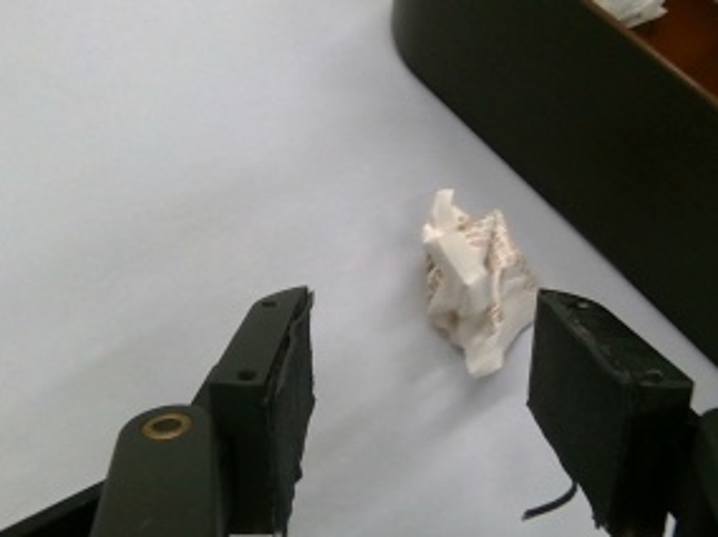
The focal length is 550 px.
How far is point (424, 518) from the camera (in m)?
0.138
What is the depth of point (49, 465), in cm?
13.8
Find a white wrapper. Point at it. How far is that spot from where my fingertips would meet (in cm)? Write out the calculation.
Where the fingertips would meet: pixel (422, 339), depth ≈ 11.4 cm
White wrapper: pixel (479, 281), depth ≈ 13.4 cm
Forward = object depth − fingertip depth = 13.4 − 11.4 = 2.0 cm
Right of the fingertips ≈ 1.6 cm
Down from the fingertips ≈ -1.3 cm
Total distance = √(forward² + right² + down²) = √(2.0² + 1.6² + (-1.3)²) = 2.9 cm
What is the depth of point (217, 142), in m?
0.181
